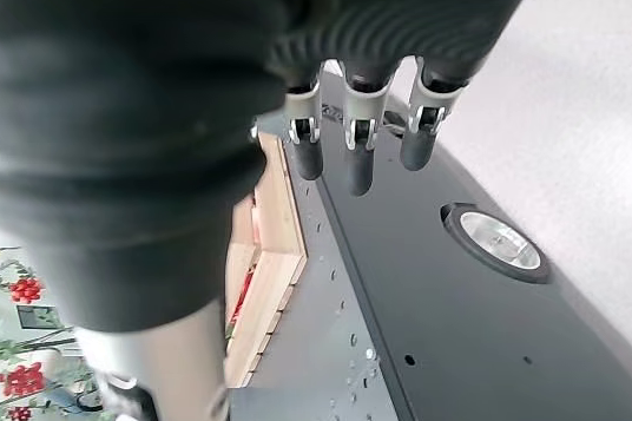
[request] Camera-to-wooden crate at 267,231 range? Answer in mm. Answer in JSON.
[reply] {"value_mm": 528}
